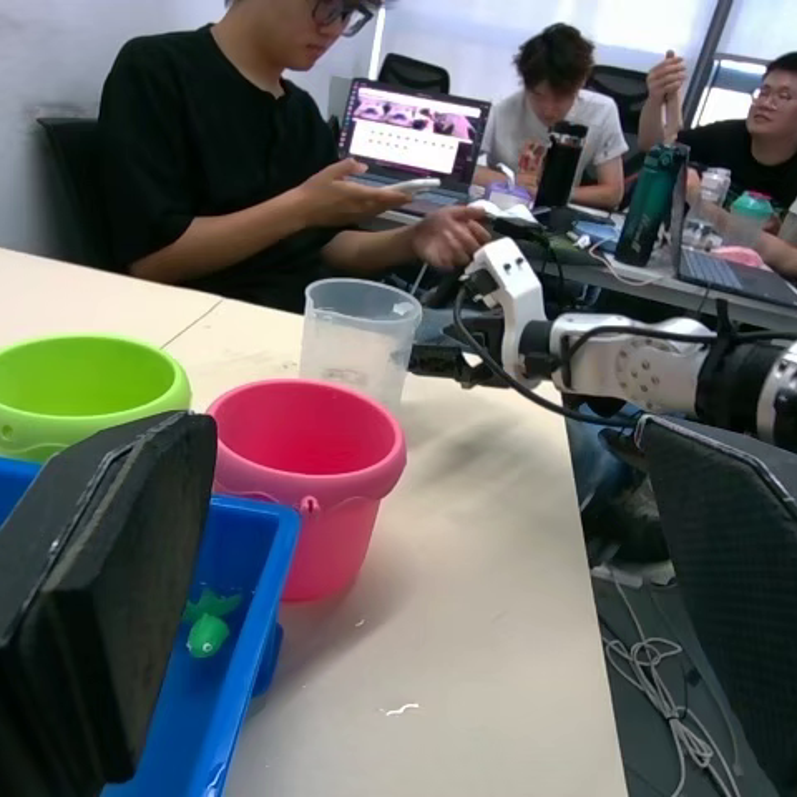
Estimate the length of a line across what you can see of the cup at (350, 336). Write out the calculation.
True size: about 8.5 cm
Opposite edges: (304, 325), (409, 352)
Apparent size = sqrt((409 - 304)^2 + (352 - 325)^2) = 108 px
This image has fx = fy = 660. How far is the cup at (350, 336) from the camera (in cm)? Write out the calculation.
Distance = focal length * true size / apparent size = 660 * 8.5 / 108 = 51.9 cm
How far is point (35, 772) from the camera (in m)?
0.057
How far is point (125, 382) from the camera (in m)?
0.430
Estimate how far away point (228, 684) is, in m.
0.227
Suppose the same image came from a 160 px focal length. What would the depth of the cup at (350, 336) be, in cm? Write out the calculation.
Distance = focal length * true size / apparent size = 160 * 8.5 / 108 = 12.6 cm
